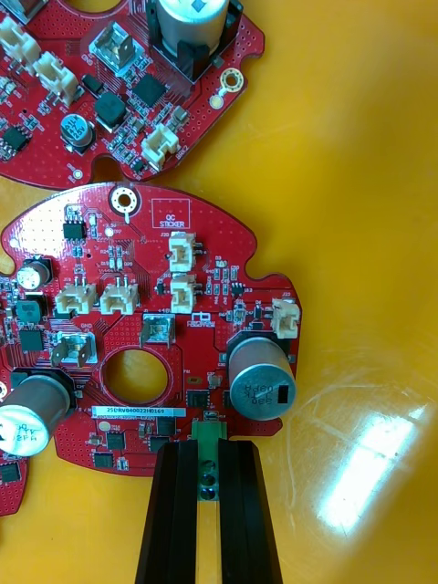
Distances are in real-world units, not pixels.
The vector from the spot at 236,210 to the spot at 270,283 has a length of 2.3 centimetres.
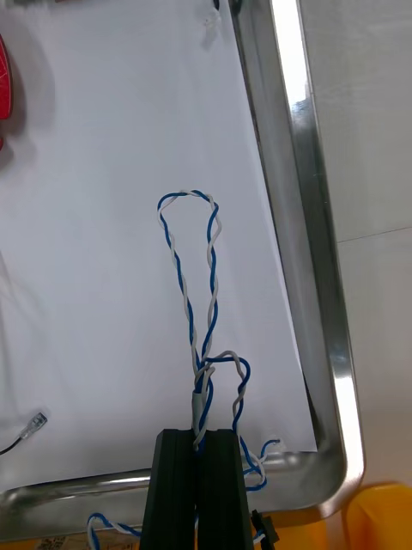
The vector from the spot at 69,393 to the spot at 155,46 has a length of 20.0 centimetres.
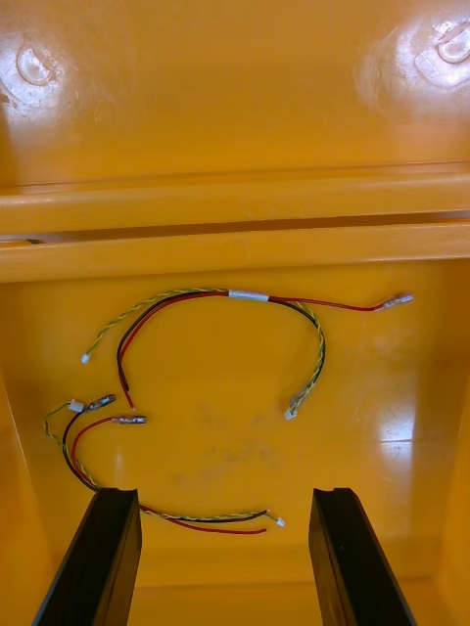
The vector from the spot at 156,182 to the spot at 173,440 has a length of 16.5 centimetres.
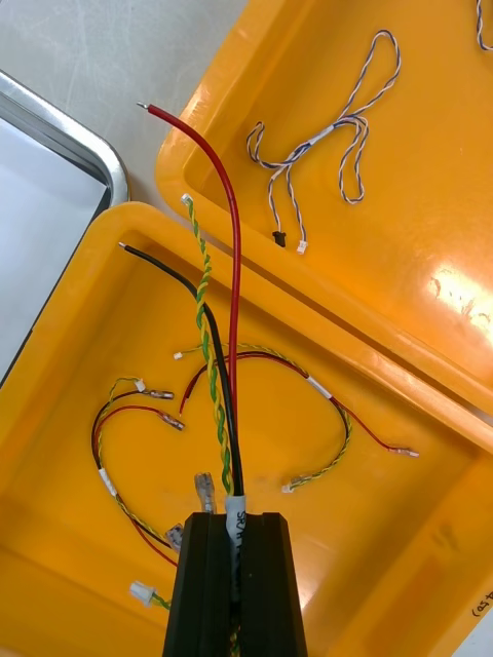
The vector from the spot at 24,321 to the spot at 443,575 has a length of 35.4 centimetres.
